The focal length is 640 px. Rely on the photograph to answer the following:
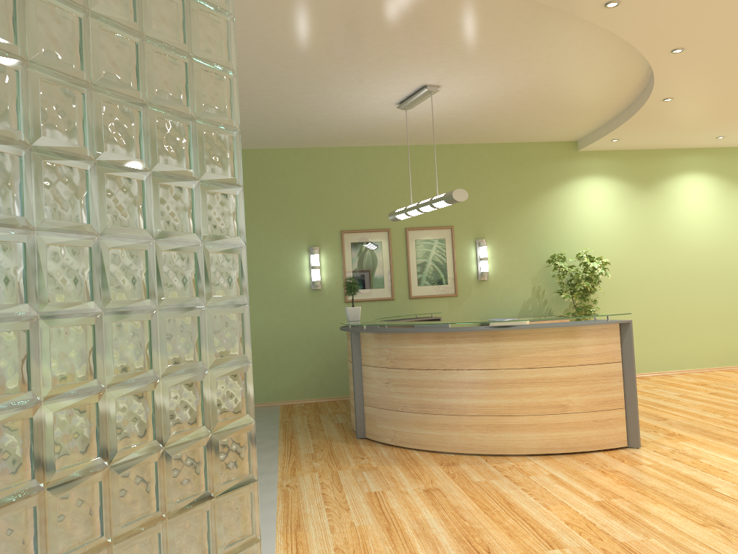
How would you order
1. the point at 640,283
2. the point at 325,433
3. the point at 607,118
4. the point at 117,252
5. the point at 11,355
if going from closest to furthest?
the point at 11,355, the point at 117,252, the point at 325,433, the point at 607,118, the point at 640,283

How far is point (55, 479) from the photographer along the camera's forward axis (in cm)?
150

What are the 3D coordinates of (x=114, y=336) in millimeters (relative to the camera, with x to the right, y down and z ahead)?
(-681, 159, 1709)

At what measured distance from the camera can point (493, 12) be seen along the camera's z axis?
486 centimetres

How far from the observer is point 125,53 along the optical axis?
5.93 feet

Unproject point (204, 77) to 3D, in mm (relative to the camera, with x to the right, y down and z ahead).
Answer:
(-537, -650, 2084)

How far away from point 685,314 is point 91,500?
956 centimetres

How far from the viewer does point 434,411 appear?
18.4ft

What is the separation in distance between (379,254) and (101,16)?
23.8 feet

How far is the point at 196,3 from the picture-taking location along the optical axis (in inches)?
81.4

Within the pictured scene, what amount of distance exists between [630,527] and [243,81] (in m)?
4.87

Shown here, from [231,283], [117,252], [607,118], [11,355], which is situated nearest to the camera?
[11,355]

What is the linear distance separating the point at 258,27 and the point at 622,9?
2.68 meters

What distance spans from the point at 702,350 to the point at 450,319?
3870 mm

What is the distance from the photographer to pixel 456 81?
6400 mm

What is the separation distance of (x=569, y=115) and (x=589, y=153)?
1.64m

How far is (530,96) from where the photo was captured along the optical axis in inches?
277

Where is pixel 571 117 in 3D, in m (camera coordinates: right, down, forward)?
(2.55, -2.00, 8.03)

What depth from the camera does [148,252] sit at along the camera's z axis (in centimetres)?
183

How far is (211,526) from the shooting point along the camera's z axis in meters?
1.98

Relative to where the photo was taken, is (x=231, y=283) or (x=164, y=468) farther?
(x=231, y=283)

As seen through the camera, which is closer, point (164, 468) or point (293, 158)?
point (164, 468)

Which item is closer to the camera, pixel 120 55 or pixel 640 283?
pixel 120 55
